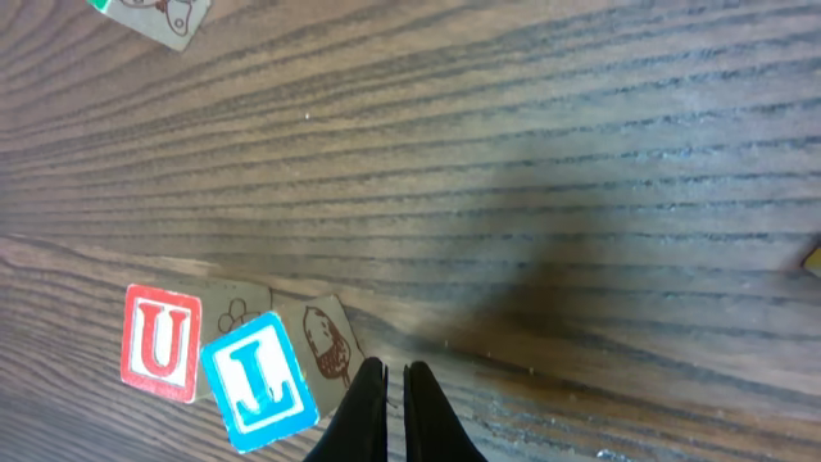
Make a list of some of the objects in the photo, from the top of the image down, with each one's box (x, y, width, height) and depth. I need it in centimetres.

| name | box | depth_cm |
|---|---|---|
| red letter block | [121, 278, 151, 125] | 11.9 |
| blue letter block | [200, 312, 119, 141] | 10.6 |

